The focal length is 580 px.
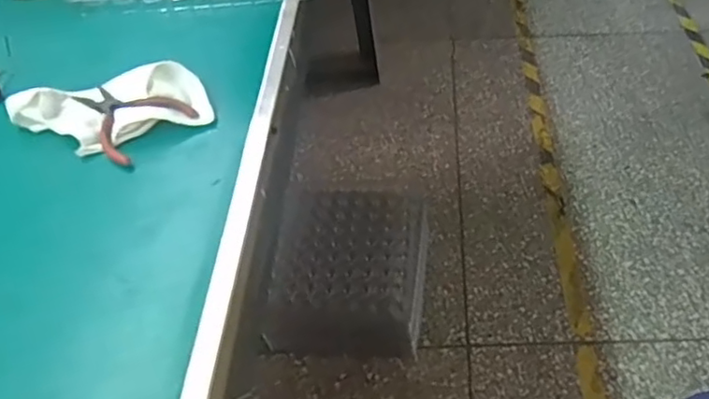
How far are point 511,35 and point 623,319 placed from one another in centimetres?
92.9

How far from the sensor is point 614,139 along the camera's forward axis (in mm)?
1392

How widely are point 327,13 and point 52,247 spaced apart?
112.9cm

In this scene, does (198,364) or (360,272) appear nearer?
(198,364)

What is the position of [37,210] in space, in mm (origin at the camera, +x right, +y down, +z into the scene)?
(-260, 6, 549)

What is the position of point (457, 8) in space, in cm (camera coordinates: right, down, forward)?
(33.1, -60.8, 178.2)

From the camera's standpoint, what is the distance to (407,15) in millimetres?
1771

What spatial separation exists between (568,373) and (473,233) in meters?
0.360

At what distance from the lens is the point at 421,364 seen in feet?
3.728

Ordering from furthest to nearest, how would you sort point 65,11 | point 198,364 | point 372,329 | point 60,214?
point 372,329, point 65,11, point 60,214, point 198,364

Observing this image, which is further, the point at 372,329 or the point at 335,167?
the point at 335,167

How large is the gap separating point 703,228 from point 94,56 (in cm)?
119.9

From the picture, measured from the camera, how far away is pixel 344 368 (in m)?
1.166

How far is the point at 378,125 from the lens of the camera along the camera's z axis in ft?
5.075

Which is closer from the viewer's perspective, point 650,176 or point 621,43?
point 650,176

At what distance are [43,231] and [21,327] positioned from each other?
0.085 metres

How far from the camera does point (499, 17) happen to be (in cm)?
173.0

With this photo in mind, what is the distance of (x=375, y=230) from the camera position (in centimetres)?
117.6

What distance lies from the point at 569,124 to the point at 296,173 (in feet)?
2.331

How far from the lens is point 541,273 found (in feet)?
3.966

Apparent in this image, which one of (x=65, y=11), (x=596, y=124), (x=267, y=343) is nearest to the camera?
(x=65, y=11)

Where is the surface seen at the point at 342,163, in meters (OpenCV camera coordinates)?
(-0.021, -0.094, 1.484)

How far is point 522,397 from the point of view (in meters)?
1.068
